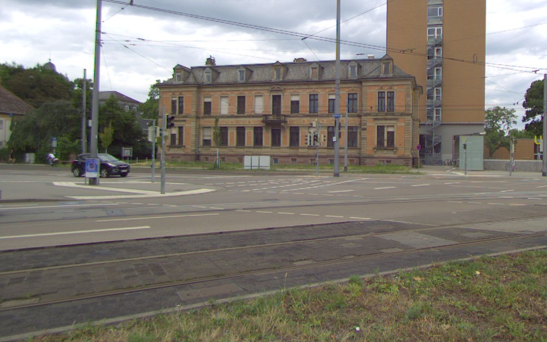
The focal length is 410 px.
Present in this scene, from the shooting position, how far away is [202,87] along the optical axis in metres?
59.1

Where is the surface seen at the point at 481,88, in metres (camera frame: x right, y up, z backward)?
(37.62, 14.28, -69.83)

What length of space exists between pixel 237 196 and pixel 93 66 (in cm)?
1146

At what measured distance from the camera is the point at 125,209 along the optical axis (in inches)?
451

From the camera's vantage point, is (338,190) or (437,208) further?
(338,190)

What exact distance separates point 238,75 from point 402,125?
23.8m

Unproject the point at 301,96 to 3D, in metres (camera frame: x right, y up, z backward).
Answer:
(3.79, 9.55, -54.04)

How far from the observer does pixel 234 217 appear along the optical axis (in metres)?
9.72

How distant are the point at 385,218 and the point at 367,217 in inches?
16.2

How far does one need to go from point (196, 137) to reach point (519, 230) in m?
54.4

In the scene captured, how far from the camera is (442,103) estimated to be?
72.3 meters

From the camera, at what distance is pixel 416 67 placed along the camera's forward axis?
7367 cm

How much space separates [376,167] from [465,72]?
138 feet

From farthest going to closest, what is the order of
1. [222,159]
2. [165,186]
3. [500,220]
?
[222,159], [165,186], [500,220]

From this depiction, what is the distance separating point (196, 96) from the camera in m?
59.6

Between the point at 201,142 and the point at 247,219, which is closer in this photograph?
the point at 247,219

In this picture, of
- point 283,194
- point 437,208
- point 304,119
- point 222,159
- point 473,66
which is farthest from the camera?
point 473,66

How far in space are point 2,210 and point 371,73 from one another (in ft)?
146

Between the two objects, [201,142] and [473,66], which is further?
[473,66]

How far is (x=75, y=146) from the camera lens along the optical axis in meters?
60.5

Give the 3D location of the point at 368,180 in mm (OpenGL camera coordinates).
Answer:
(5333, -521, -22501)

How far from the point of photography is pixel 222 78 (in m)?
58.6

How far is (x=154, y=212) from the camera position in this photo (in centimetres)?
1100
